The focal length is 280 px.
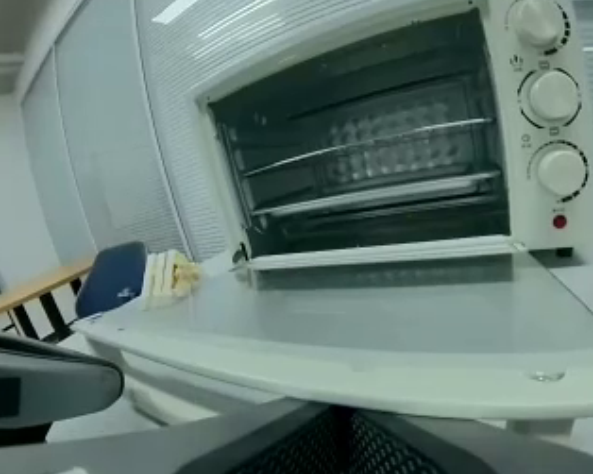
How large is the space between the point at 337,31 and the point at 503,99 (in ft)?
0.53

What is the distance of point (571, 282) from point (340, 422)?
23.0 cm

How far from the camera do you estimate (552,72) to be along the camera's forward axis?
14.8 cm

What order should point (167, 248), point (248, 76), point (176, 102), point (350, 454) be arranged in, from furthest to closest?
point (167, 248), point (176, 102), point (248, 76), point (350, 454)

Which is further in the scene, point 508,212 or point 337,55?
point 337,55

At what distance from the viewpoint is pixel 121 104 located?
4.481ft

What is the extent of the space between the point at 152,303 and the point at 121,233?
5.189 feet

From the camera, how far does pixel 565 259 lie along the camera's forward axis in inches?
7.99

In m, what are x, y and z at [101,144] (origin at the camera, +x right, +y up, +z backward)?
(-1.176, 0.552, -1.555)

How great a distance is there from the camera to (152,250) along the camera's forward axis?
5.172 feet

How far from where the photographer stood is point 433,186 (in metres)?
0.26

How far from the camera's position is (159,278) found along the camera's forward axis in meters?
0.40

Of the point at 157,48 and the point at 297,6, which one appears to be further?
the point at 157,48

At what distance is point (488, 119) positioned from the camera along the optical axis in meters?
0.22

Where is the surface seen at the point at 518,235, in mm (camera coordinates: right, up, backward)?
(197, 4, -207)

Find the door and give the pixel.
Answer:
(384, 321)

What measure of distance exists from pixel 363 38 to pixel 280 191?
249 mm

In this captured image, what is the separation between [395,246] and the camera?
280mm
